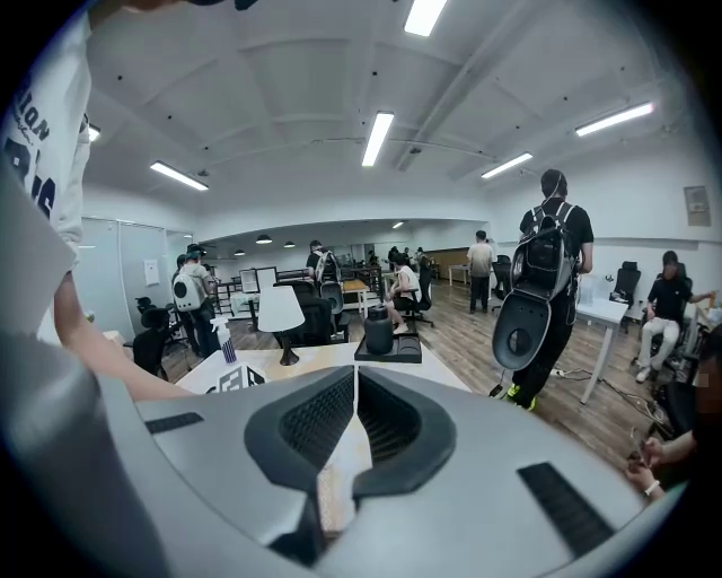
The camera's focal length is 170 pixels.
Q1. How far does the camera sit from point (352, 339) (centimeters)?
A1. In camera coordinates, point (352, 339) has a depth of 259.1 centimeters.

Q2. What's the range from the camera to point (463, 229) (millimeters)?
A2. In this image, the depth of point (463, 229) is roughly 5272 millimeters.

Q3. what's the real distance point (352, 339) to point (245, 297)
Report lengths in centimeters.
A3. The segment joining point (352, 339) and point (245, 297) has a length of 215.1 centimeters.

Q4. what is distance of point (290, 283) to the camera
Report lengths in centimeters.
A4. From where the picture was taken, point (290, 283) is about 108.9 centimeters away.

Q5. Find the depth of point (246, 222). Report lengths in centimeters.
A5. Point (246, 222) is at a depth of 343.7 centimeters.

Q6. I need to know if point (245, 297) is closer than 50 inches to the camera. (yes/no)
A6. No

